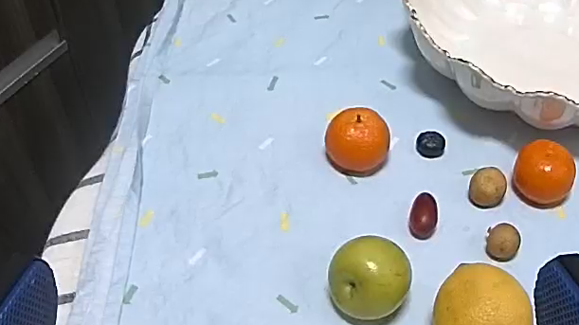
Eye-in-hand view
How wide does the green apple measure? Answer: 0.045 m
What is the distance between the camera and the white scalloped bowl? Answer: 0.532 m
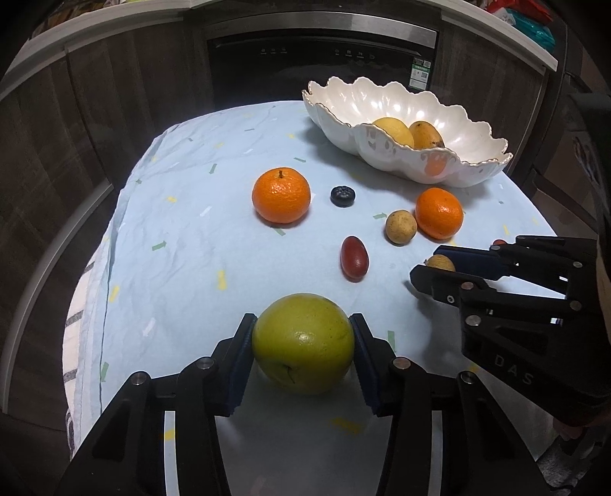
How wide does the red oblong fruit at pixel (353, 255) measure? Answer: 0.019 m
What is the distance between the camera and the green apple? Answer: 0.086 m
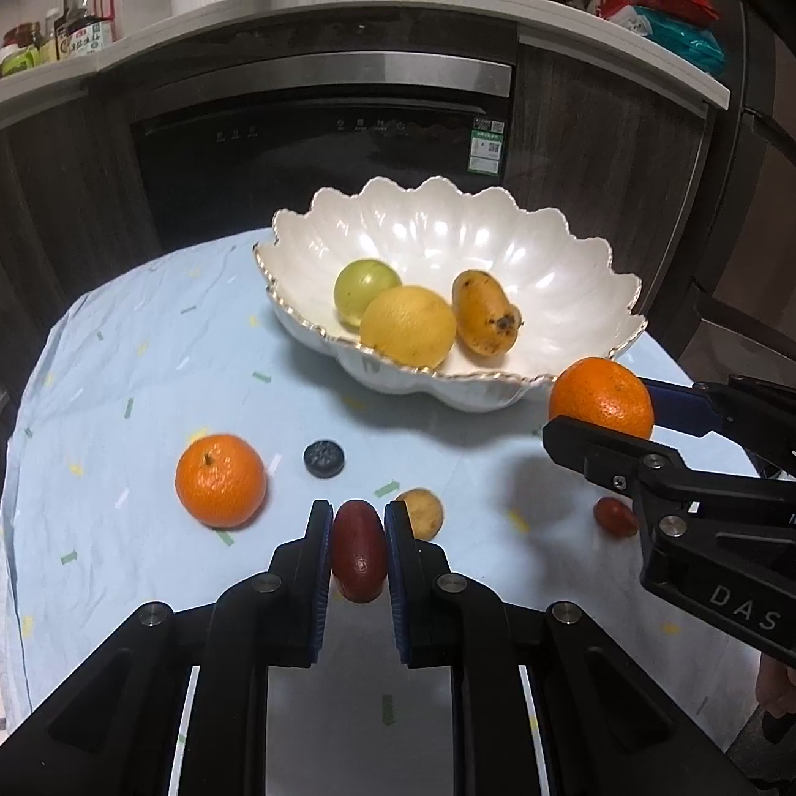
How wide does the dark round fruit at pixel (323, 457) measure? Answer: 0.021 m
What is the distance between the camera and the red oblong fruit at pixel (357, 529)? Answer: 0.111 m
